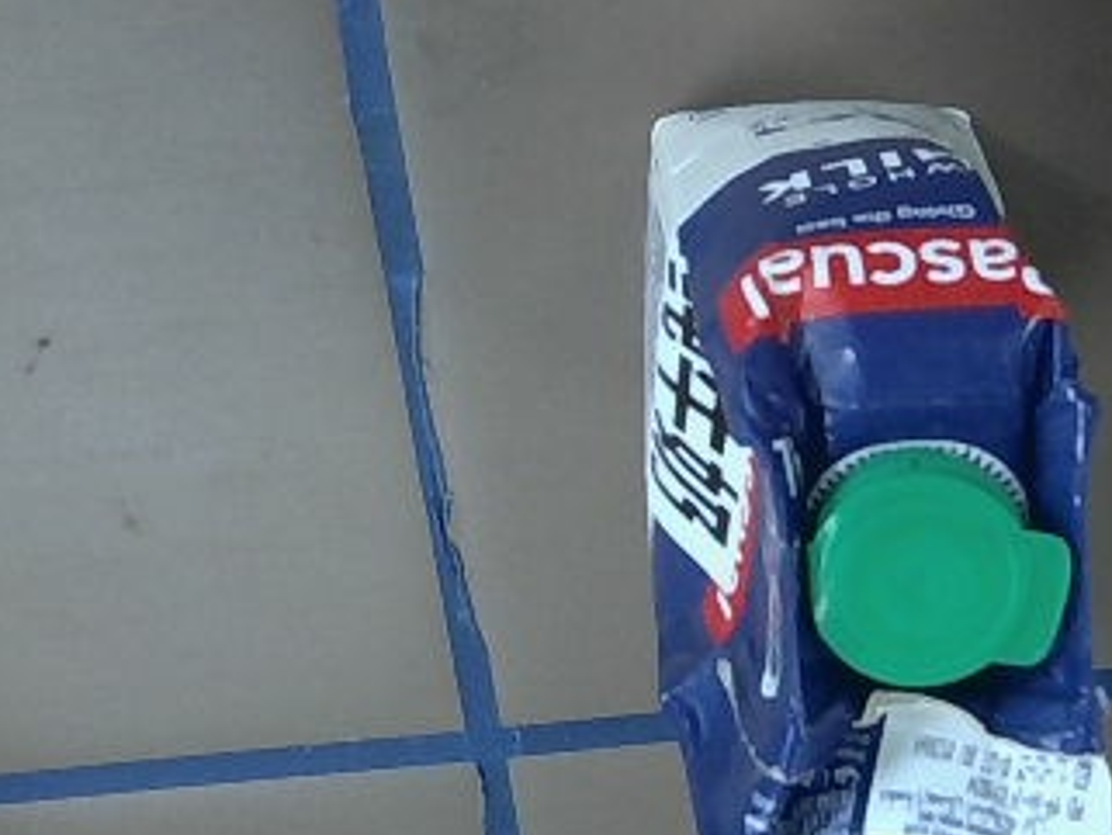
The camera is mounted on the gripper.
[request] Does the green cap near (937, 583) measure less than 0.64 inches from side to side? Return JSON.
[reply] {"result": false}
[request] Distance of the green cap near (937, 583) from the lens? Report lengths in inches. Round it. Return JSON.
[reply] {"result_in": 8}
